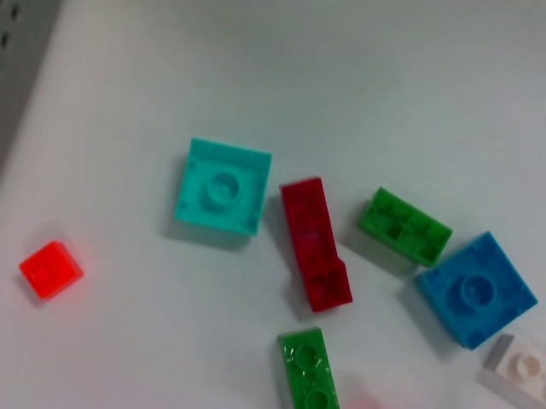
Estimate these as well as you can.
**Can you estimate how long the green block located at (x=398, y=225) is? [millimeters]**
Approximately 31 mm

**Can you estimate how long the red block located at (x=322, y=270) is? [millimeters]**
Approximately 48 mm

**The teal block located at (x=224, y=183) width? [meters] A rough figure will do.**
Approximately 0.03 m

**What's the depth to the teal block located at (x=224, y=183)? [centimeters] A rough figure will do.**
Approximately 20 cm

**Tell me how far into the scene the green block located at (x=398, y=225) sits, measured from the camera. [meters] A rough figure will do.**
Approximately 0.20 m

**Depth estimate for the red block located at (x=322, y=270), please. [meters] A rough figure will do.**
Approximately 0.19 m

